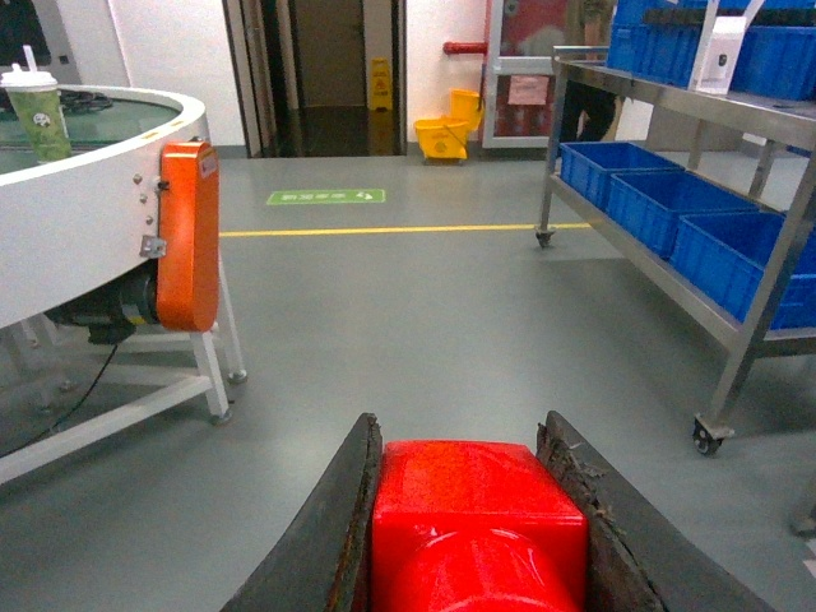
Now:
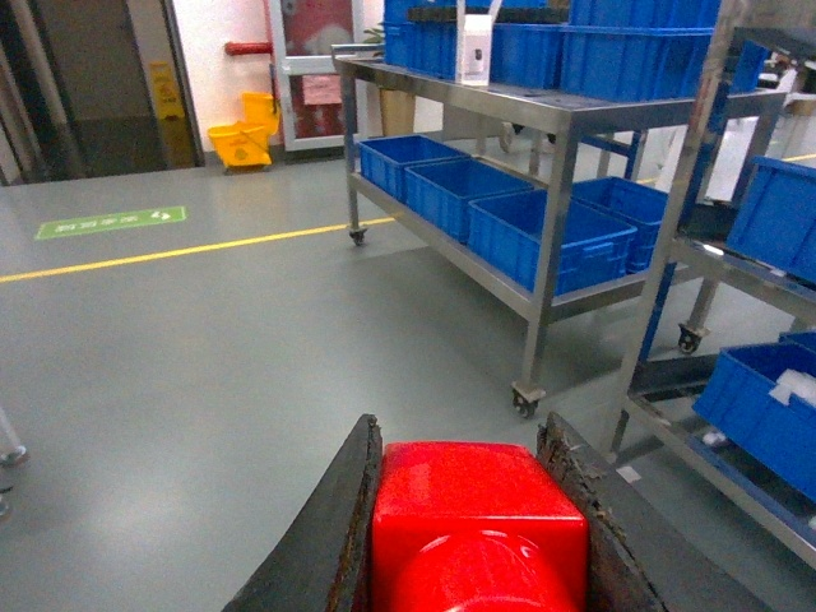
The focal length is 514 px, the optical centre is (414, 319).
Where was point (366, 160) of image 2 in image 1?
[569, 162]
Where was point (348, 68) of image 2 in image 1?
[567, 70]
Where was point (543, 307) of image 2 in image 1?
[753, 339]
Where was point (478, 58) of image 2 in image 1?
[722, 63]
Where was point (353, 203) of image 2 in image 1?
[546, 204]
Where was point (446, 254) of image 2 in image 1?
[643, 267]
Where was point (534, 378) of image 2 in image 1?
[724, 414]
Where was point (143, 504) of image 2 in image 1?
[325, 442]
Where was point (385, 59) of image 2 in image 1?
[607, 62]
